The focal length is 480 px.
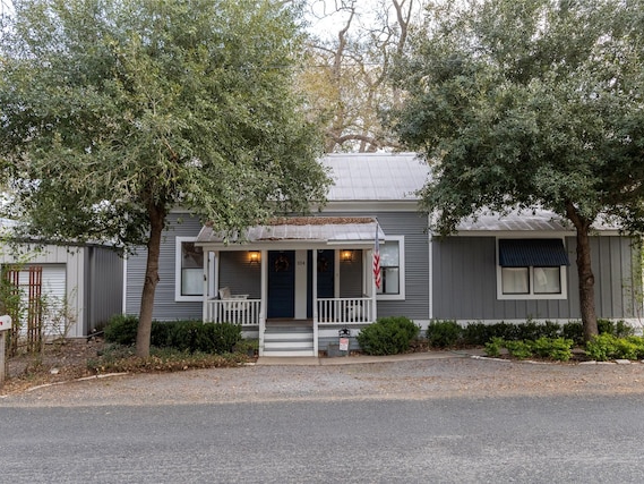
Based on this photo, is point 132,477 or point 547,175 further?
point 547,175

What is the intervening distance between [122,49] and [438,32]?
5.97m

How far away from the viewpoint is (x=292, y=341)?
35.2 feet

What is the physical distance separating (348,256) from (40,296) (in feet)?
23.4

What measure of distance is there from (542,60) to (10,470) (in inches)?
392

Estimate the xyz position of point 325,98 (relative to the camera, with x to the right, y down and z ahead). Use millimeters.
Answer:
(139, -5996, 19927)

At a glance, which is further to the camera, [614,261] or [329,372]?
[614,261]

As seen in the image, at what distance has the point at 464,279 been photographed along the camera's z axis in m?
11.9

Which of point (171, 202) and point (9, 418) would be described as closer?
point (9, 418)

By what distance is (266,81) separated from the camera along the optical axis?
8.17m

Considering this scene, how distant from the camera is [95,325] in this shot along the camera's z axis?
41.6ft

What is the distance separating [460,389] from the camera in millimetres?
7326

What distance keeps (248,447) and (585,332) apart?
805 cm

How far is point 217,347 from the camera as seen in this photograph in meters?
10.2

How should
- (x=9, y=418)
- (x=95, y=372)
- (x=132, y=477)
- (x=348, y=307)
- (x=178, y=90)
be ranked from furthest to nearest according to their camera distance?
(x=348, y=307), (x=95, y=372), (x=178, y=90), (x=9, y=418), (x=132, y=477)

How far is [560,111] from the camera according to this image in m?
7.74

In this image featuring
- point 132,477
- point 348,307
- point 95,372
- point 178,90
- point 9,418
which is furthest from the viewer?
point 348,307

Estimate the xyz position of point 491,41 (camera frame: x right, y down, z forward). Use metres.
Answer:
(3.15, -3.71, 8.90)

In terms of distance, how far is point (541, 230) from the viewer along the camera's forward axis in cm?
1161

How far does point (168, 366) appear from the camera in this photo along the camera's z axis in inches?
349

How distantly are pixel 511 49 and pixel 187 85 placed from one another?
583cm

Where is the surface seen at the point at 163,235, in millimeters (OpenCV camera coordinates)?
(-3995, -170, 11971)

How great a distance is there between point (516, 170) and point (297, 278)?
6.03m
